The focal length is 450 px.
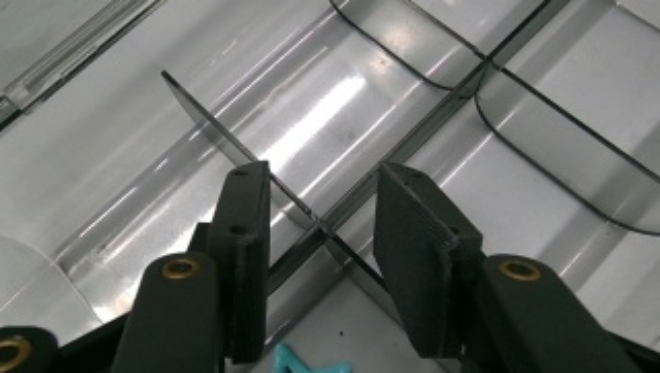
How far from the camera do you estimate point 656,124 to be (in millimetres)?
137

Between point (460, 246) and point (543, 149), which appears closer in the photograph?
point (460, 246)

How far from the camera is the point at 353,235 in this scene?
125 mm

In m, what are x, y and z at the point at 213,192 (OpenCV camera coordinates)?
(-0.035, 0.002, 0.131)

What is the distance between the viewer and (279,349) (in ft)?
0.38

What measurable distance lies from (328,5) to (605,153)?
0.09 meters

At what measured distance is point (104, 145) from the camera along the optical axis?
0.14 meters

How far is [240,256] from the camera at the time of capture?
0.07 meters

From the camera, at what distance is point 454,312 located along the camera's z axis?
7.2cm

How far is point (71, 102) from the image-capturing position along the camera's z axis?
0.14 metres

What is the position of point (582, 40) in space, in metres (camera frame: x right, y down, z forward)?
(0.078, -0.045, 0.146)

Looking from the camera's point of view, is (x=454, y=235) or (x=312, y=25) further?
(x=312, y=25)

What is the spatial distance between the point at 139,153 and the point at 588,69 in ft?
0.46

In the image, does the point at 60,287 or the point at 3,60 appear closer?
the point at 60,287

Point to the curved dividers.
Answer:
[580, 157]

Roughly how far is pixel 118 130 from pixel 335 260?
0.08 metres

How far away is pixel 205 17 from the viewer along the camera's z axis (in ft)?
0.50

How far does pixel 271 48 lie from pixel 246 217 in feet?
0.29
